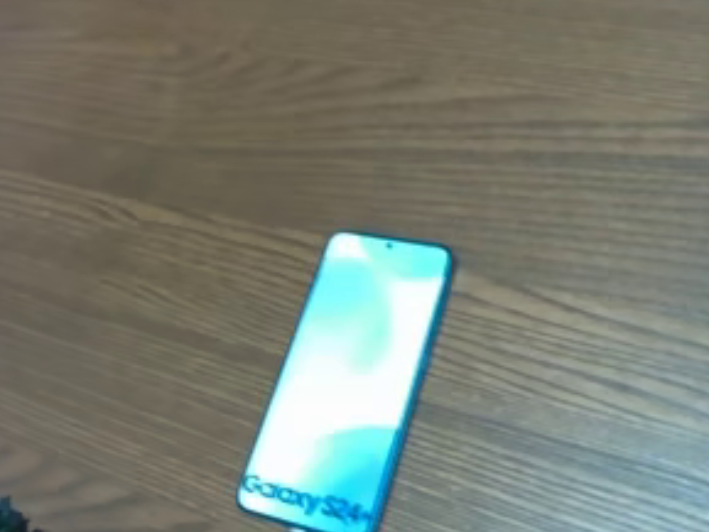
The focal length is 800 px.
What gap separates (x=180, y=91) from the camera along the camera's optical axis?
555mm

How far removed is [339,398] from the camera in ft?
1.351

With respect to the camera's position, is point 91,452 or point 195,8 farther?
point 195,8

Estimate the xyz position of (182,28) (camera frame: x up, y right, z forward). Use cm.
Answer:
(17.0, -12.0, 58.4)

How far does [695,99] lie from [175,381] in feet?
1.077

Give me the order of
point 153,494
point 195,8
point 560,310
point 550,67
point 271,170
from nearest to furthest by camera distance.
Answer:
point 560,310 → point 153,494 → point 550,67 → point 271,170 → point 195,8

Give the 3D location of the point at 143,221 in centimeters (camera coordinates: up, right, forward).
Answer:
(2.8, -12.9, 51.4)

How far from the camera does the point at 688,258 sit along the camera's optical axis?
1.260 ft

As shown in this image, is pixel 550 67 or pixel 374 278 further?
pixel 550 67

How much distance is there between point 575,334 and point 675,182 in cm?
9.9

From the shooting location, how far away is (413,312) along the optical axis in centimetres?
41.7

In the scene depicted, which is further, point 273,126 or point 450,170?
point 273,126

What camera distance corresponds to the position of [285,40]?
0.544 meters

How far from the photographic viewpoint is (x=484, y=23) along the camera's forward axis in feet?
1.620

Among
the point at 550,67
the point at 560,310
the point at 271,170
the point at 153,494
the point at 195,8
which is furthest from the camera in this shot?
the point at 195,8

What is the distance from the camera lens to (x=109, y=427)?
45.9 cm

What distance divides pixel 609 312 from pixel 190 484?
234 mm

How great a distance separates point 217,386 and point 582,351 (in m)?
0.198

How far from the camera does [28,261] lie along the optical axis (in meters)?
0.532

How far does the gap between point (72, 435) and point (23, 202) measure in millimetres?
177

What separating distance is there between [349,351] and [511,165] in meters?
0.138

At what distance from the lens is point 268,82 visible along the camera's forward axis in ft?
1.744

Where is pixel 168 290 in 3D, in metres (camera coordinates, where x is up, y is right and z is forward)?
(-0.014, -0.108, 0.485)
